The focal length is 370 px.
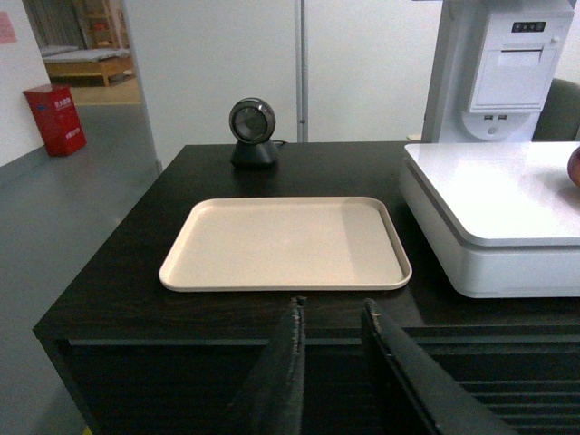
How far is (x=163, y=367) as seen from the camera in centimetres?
39.9

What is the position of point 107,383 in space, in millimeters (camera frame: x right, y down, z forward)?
(-221, 183, 413)

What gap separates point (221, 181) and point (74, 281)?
0.321 metres

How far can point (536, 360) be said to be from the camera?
14.52 inches

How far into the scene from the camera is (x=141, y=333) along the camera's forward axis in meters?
0.380

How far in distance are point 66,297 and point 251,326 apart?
0.227m

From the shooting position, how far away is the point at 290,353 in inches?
2.99

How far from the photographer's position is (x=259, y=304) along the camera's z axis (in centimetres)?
40.8

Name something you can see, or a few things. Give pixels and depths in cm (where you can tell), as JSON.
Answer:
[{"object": "red box", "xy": [57, 119]}, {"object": "beige tray", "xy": [285, 243], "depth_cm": 50.8}]

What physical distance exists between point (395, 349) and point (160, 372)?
1.296 ft

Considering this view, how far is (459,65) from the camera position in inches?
23.75

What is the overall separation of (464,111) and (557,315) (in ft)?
1.263

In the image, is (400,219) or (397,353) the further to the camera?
(400,219)

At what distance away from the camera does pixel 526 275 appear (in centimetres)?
36.8

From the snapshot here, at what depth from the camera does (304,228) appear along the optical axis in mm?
539

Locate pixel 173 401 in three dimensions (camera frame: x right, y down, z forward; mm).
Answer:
(-147, 208, 421)

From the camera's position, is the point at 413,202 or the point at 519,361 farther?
the point at 413,202

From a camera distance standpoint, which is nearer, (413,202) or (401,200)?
(413,202)
